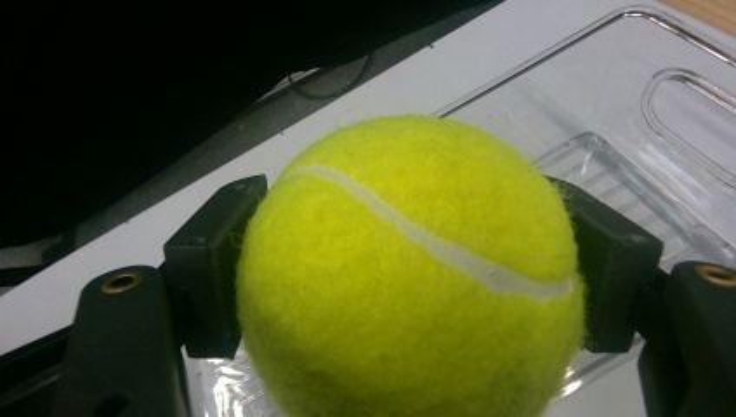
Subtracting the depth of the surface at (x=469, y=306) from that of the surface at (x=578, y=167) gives 5.5 in.
